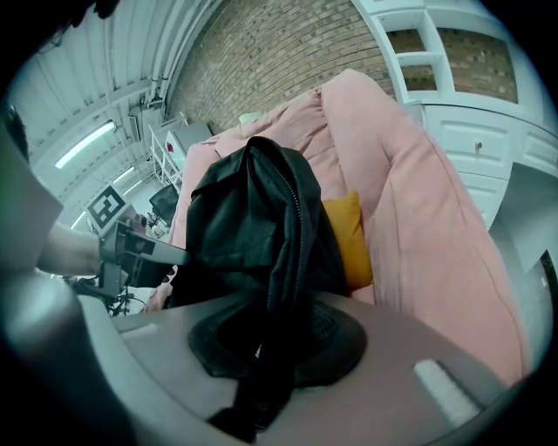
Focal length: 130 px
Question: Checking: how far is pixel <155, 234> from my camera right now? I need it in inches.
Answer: 117.8

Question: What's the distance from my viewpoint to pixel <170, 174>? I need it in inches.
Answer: 89.8

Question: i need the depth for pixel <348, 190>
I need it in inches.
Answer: 11.2

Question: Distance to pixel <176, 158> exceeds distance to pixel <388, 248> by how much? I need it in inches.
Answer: 53.5

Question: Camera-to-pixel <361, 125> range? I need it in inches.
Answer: 7.9

